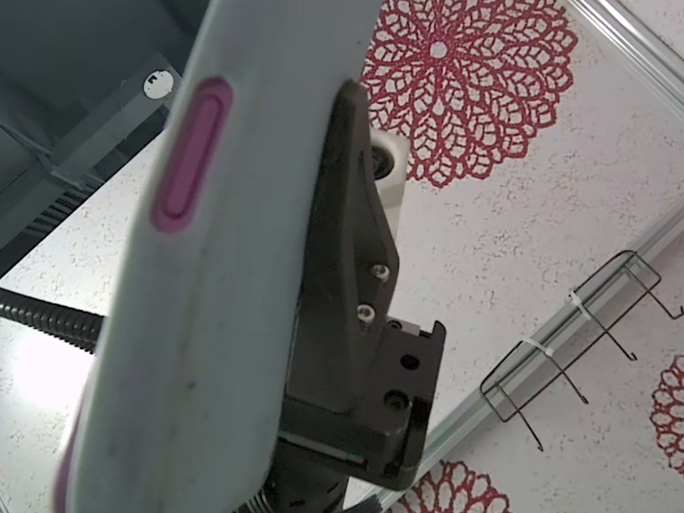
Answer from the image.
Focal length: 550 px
Depth reading at the spot at pixel (x=445, y=284), in millimetres? -> 702
What's the camera depth reading for the spot at pixel (x=564, y=435), in millimetres? -> 637
what depth is the spot at pixel (x=461, y=201) at
(Unit: millimetres) -> 718
